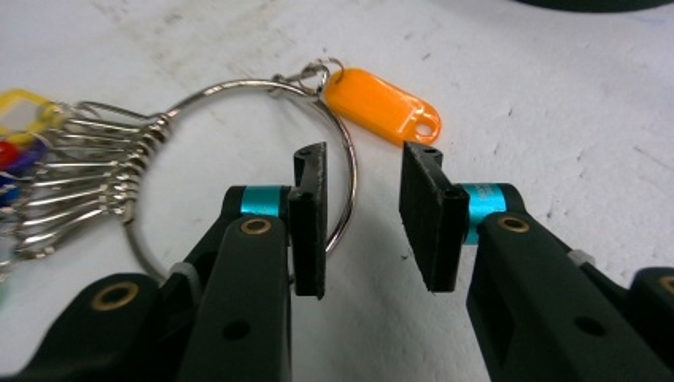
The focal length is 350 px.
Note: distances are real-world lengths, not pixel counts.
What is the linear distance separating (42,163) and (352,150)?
0.369 ft

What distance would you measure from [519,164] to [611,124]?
4.0 cm

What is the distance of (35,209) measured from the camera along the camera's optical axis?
0.116 meters

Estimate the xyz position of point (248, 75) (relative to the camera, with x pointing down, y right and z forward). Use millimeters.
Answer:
(-50, -38, 150)

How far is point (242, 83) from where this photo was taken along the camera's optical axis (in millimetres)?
146

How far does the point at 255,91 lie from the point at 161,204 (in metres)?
0.059

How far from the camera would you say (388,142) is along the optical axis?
0.422 feet

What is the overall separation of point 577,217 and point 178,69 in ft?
0.551

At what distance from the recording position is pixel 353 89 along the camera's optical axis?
0.431 ft

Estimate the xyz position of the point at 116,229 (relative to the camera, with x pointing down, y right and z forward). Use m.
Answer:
(0.014, -0.077, 0.120)

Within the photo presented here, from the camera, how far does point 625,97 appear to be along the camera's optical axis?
13.1 centimetres

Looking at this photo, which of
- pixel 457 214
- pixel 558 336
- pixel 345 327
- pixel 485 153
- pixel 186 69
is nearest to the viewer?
pixel 558 336

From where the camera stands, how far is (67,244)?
0.119 meters

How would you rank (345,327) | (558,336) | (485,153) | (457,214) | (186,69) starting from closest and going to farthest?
(558,336), (457,214), (345,327), (485,153), (186,69)

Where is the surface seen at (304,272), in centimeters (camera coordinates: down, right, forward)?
(1.9, -0.8, 8.2)

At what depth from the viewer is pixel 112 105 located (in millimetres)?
148

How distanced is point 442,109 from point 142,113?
123 millimetres

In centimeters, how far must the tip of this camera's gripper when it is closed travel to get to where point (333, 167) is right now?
2.2

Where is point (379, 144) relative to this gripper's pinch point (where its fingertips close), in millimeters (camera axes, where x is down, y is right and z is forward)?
(-24, 7, 16)

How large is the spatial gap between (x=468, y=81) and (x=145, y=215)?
0.437ft

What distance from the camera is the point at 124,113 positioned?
0.467 feet

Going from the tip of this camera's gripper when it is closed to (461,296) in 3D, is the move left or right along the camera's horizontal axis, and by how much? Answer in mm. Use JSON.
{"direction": "right", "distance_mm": 28}

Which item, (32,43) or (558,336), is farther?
(32,43)

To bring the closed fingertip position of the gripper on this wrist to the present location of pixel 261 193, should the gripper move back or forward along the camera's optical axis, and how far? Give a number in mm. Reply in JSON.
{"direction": "back", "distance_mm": 26}

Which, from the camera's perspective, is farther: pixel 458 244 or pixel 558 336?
pixel 458 244

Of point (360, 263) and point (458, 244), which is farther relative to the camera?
point (360, 263)

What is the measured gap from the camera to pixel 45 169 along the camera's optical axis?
123 mm
